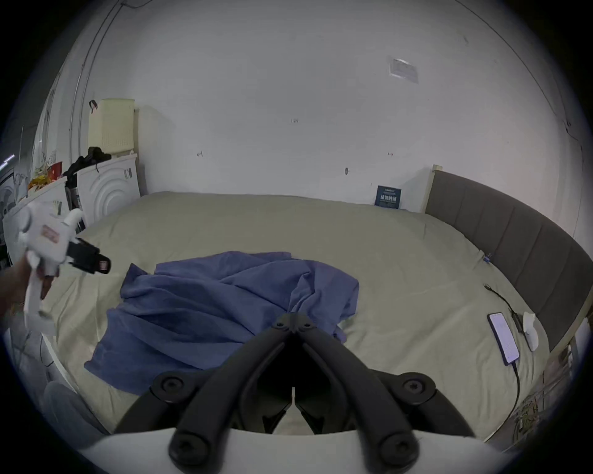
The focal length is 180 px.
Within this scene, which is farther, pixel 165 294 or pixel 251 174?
pixel 251 174

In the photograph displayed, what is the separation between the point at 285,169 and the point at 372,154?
54.7 cm

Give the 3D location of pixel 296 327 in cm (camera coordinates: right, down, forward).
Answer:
(0.0, 5.0, 8.9)

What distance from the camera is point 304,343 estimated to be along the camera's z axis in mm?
75

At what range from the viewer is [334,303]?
0.27 metres

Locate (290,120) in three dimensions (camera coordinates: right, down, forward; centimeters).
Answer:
(-3.8, -69.2, 88.8)

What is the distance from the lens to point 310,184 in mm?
1056

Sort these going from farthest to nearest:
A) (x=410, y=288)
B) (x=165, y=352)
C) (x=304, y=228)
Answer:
1. (x=304, y=228)
2. (x=410, y=288)
3. (x=165, y=352)

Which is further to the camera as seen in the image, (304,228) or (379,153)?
(379,153)

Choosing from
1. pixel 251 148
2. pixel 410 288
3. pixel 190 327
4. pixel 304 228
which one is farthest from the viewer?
pixel 251 148

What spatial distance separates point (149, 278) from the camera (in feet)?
0.82

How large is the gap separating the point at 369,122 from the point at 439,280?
3.087 feet

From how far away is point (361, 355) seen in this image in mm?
227

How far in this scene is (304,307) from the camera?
24.2 centimetres

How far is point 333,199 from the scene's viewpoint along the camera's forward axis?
1.09m

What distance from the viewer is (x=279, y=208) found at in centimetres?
79.7

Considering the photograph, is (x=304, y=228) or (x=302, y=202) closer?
(x=304, y=228)

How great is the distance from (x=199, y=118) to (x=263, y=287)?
4.030 feet

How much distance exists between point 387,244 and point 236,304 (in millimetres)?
502

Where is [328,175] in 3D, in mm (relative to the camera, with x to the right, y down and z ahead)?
(195, -380, 1023)

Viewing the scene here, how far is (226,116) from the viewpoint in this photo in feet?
2.91

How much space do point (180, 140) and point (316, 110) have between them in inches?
37.71

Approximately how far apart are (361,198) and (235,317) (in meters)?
1.04
